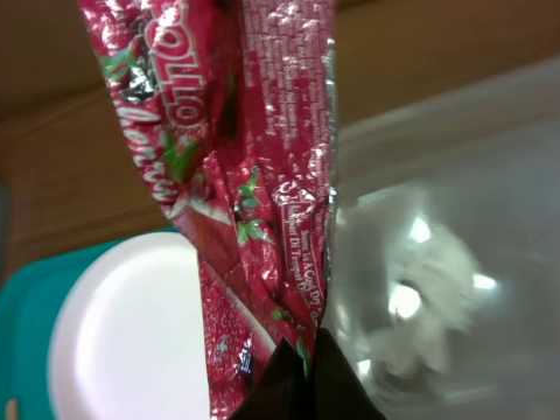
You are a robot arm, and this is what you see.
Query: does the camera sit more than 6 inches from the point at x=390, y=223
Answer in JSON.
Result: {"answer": true}
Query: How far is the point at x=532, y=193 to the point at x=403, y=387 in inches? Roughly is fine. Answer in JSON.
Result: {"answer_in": 7}
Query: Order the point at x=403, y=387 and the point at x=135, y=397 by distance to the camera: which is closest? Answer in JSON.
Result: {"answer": "point at x=403, y=387"}
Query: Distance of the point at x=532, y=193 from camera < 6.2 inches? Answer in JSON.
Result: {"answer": false}
